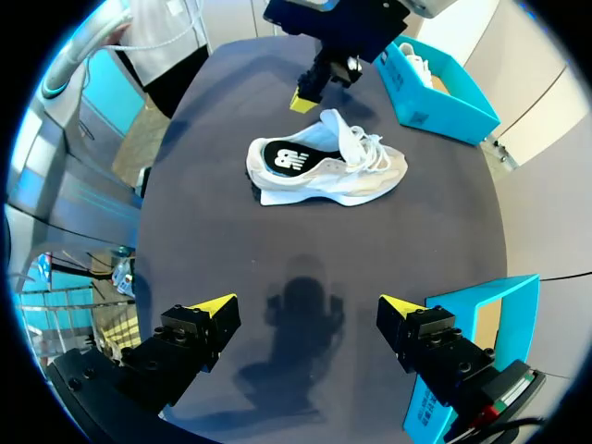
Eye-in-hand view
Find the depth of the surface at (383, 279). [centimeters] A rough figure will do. It's 33 cm away.
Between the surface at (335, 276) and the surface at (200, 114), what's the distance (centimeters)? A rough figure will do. 53 cm or so.
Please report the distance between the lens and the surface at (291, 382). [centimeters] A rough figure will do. Around 28 cm.
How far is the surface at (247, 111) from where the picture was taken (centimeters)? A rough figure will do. Looks like 41 cm.
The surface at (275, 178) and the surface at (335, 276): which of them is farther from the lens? The surface at (335, 276) is farther.
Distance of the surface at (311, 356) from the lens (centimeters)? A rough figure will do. It's about 30 cm away.
